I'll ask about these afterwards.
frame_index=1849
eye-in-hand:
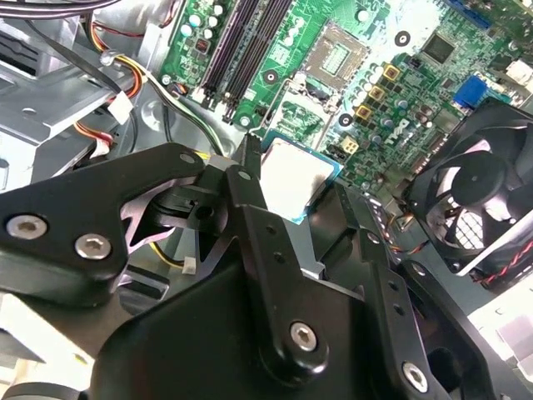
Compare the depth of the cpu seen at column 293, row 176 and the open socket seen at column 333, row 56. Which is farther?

the open socket

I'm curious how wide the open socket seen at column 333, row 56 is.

about 39 millimetres

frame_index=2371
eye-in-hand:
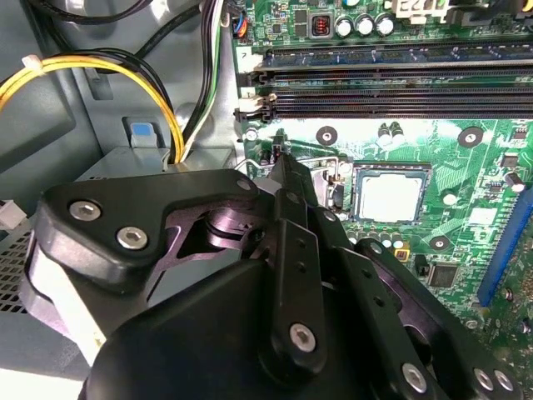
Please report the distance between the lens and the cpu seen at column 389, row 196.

about 196 millimetres

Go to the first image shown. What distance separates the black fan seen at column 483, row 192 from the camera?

about 199 millimetres

